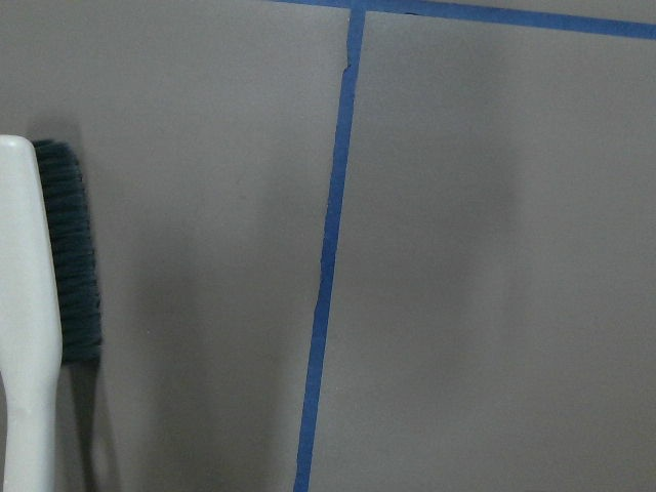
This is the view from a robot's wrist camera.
1. the depth at the point at (350, 52)? No need to be exact. Tell me briefly.
Somewhere near 0.32 m.
2. Is the point at (506, 303) nearer than 0.2 m to the camera or not?
No.
3. Where along the depth axis is the point at (199, 164), counting from the camera? No need to be exact. Tell me briefly.
Maybe 0.32 m.
4. What's the distance to the point at (52, 70) from the camera position? No need to be exact. Answer in a sentence.
It's roughly 0.33 m from the lens.
